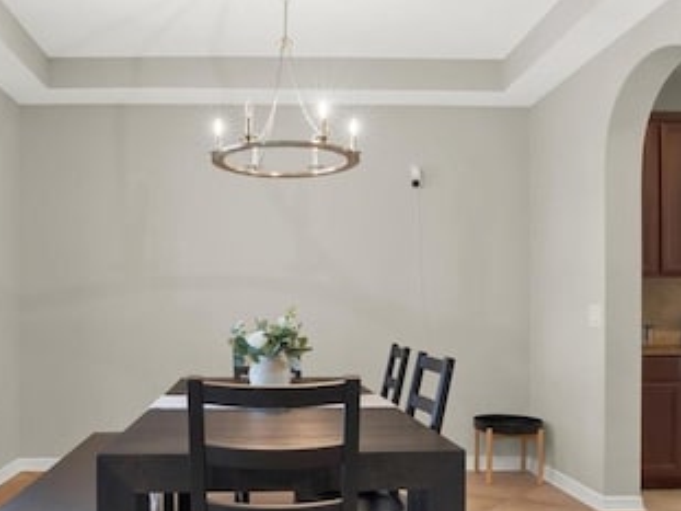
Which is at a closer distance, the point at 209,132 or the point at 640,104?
the point at 640,104

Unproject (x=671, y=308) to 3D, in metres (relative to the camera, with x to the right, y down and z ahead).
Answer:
(2.29, 0.40, 4.66)

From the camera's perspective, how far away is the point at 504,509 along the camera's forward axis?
362 centimetres

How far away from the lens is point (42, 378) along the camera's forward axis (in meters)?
4.19

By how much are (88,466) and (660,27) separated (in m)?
3.40

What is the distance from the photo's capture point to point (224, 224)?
14.6 feet

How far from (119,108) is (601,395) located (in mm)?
3684

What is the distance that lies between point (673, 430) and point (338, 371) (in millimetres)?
2165

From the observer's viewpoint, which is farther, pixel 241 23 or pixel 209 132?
pixel 209 132

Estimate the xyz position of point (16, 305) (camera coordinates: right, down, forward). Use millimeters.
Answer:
(-2324, 358, 4166)

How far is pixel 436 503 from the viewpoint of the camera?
1.65 meters

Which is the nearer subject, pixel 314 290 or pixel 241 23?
pixel 241 23

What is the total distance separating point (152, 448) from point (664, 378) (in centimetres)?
356

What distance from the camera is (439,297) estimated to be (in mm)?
4612

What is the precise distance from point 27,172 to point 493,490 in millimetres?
3880

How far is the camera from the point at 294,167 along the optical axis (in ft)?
15.2

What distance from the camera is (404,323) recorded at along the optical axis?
4.56 meters

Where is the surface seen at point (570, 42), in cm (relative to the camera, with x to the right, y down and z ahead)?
(124, -115, 378)

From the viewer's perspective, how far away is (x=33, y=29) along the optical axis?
12.3 feet

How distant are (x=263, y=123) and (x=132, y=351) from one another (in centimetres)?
189

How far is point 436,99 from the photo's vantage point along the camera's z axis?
4658 millimetres
